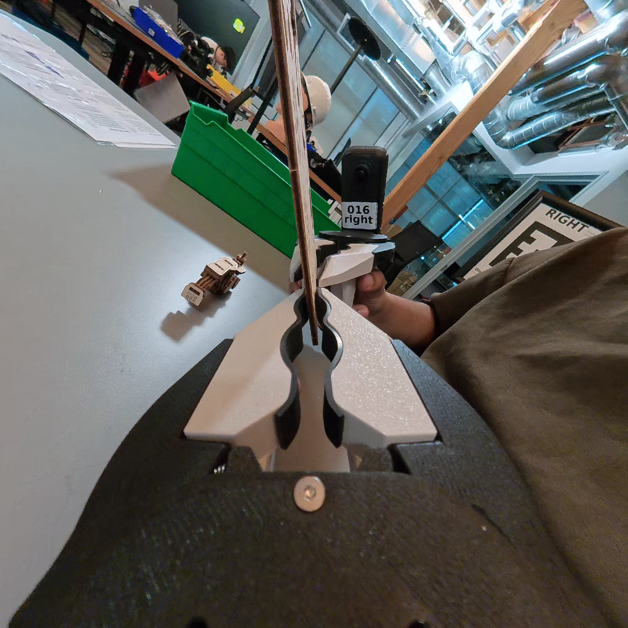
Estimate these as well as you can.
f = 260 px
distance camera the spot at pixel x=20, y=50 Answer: 368 mm
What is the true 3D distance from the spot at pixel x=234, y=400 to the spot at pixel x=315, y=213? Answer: 416 mm
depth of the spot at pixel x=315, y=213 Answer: 441 mm
